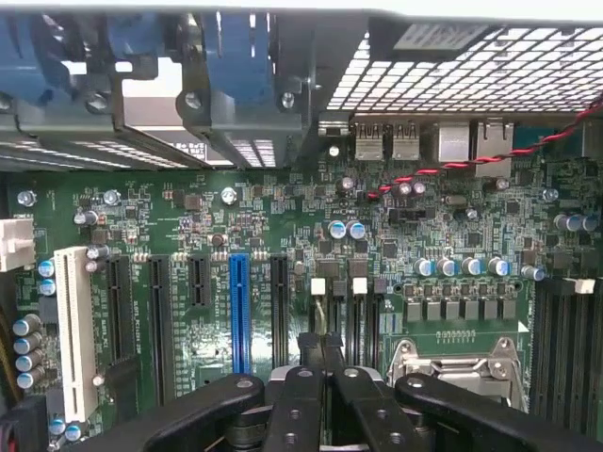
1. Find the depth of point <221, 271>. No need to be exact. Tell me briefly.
It's about 193 millimeters away.
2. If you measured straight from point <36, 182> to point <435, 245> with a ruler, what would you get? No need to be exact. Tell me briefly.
207 millimeters
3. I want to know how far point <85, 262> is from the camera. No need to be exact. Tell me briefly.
Depth: 182 millimeters.
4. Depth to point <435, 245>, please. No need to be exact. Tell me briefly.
197 millimeters or so.
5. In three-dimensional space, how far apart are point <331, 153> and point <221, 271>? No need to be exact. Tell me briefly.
~82 millimeters
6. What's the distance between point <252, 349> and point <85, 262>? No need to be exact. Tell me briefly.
That's roughly 95 millimeters.
